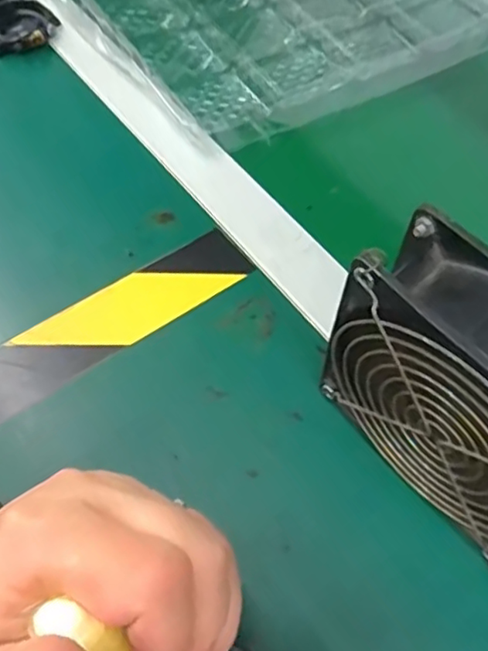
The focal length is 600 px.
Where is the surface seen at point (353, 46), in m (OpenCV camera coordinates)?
(0.088, -0.223, 0.479)

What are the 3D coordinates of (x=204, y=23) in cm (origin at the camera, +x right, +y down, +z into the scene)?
(-3.1, -24.0, 48.0)

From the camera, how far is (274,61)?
0.460 m

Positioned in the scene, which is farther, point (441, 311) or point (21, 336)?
point (21, 336)

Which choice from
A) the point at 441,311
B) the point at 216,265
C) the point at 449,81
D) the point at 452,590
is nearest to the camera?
the point at 441,311

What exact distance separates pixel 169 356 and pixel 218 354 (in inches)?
1.03

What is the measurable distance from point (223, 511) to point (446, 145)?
0.492 m

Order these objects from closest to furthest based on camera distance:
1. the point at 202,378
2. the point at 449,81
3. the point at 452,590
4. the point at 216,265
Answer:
1. the point at 452,590
2. the point at 202,378
3. the point at 216,265
4. the point at 449,81

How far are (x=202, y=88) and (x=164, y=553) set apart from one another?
36.5 cm

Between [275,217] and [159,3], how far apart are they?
0.801ft

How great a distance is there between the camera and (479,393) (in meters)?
0.193

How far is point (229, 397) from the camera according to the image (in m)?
0.313

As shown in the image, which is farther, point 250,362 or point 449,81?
point 449,81

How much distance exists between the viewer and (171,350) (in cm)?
32.3

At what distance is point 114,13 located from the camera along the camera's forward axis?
48.4 centimetres

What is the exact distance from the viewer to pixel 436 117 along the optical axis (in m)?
0.599

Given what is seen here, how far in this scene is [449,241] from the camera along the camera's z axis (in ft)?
0.729

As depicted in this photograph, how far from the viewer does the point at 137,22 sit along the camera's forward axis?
0.478 meters

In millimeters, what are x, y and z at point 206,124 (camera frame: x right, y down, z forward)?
(-26, -136, 408)

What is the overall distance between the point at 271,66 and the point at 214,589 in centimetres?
39.9

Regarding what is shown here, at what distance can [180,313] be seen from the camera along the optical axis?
1.102 ft

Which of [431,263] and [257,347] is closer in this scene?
[431,263]

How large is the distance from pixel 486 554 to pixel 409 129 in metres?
0.458
